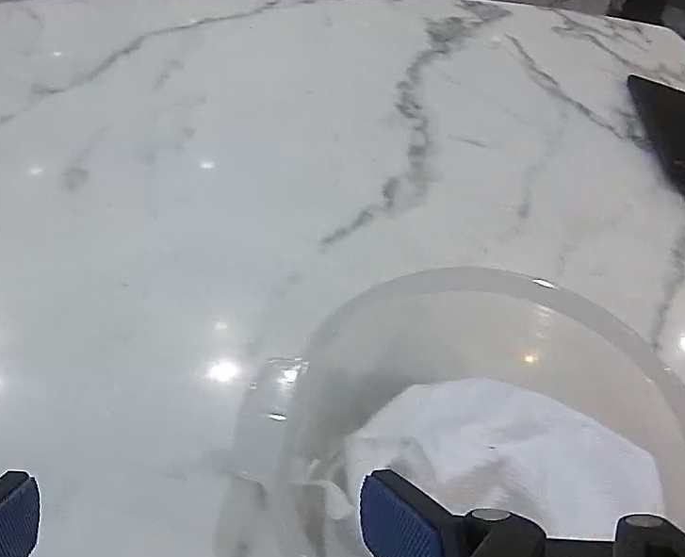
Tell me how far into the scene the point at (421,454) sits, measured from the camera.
24.9 centimeters

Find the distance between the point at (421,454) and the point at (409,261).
14.7 centimeters

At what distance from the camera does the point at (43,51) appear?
48.7 centimeters

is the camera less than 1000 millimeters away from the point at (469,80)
yep

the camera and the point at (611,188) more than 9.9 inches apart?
yep

